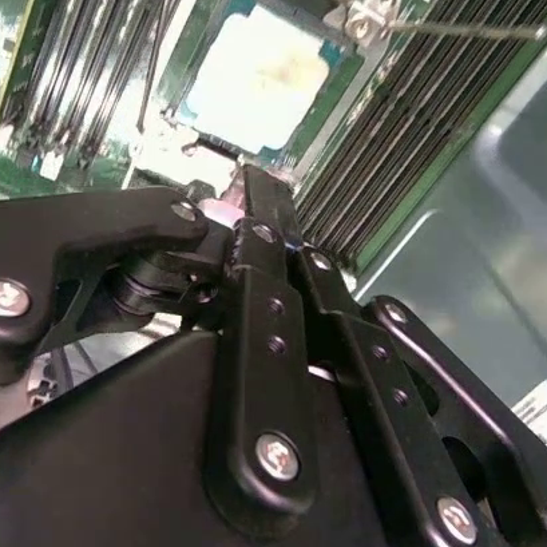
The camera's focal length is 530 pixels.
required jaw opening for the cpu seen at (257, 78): 0.044m
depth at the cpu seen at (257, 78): 0.199m
